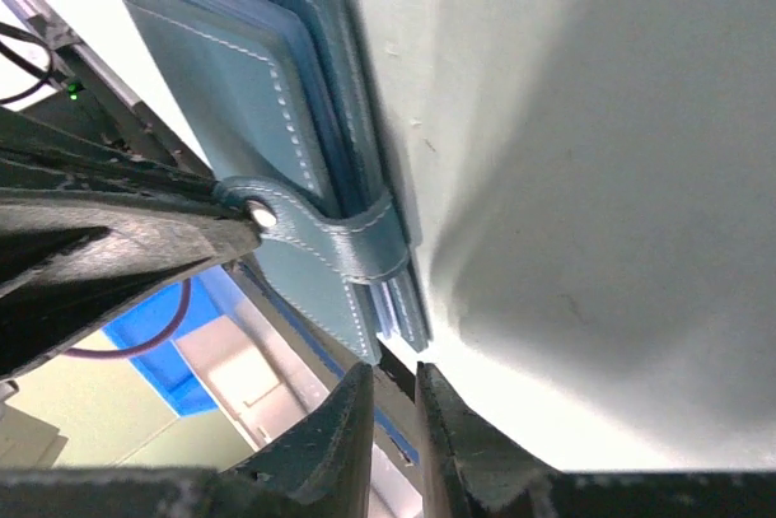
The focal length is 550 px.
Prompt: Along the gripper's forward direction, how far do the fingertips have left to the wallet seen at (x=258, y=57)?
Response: Approximately 0.6 in.

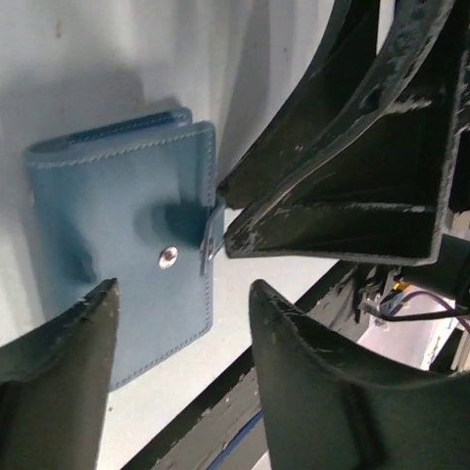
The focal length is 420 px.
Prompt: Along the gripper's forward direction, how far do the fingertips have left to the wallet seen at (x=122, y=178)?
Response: Approximately 1.1 in.

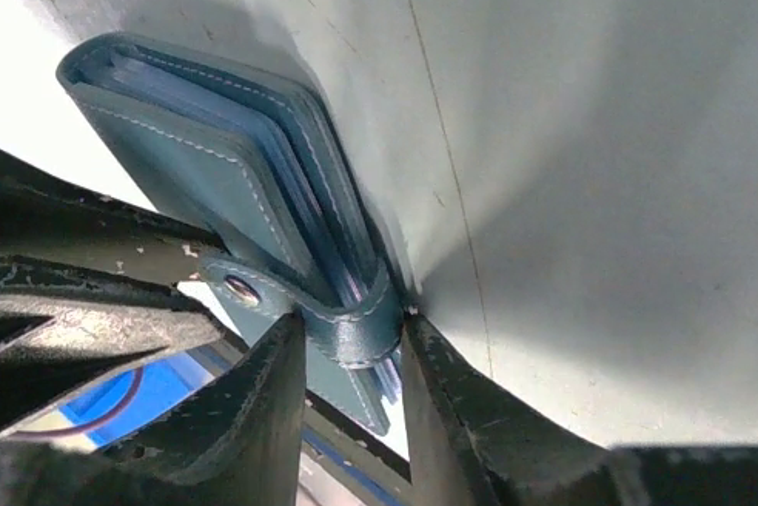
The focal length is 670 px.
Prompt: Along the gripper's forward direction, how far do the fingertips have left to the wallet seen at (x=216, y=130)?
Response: Approximately 0.5 in.

